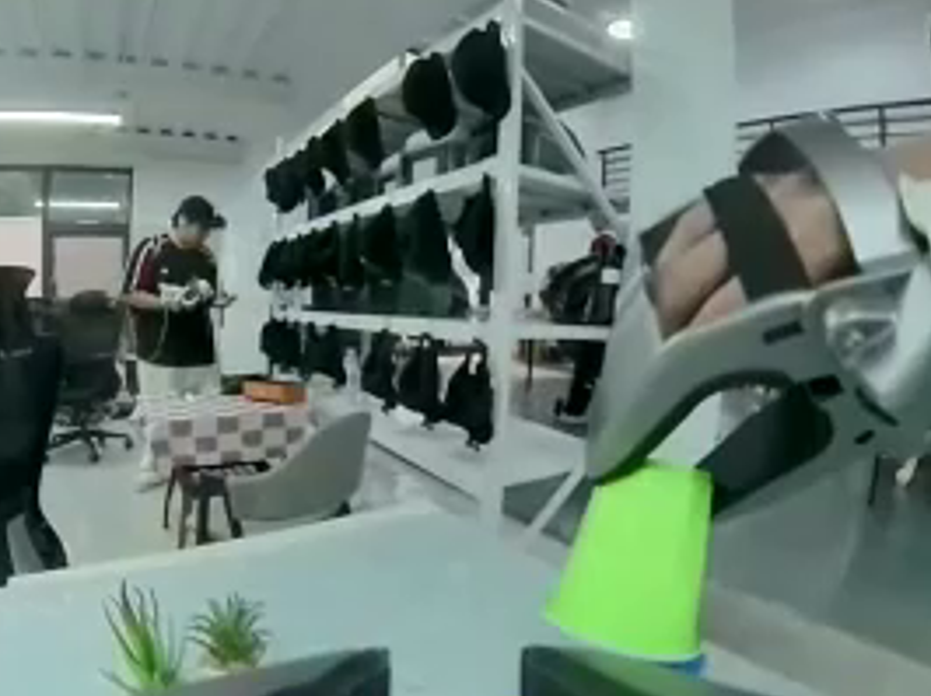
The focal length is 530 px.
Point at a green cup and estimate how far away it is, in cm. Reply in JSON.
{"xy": [631, 592], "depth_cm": 19.2}
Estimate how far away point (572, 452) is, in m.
1.731
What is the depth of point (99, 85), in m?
3.132
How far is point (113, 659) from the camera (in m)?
0.401
